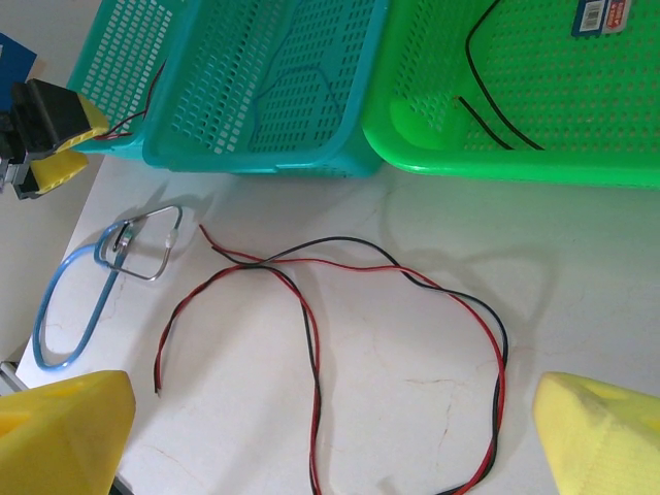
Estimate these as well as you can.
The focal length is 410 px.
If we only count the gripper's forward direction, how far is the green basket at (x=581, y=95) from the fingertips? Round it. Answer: Along where the gripper points, the separation between its tips and the green basket at (x=581, y=95) is 10 inches.
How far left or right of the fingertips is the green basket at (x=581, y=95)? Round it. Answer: The TCP must translate sideways to align with the green basket at (x=581, y=95), by 7 inches to the right.
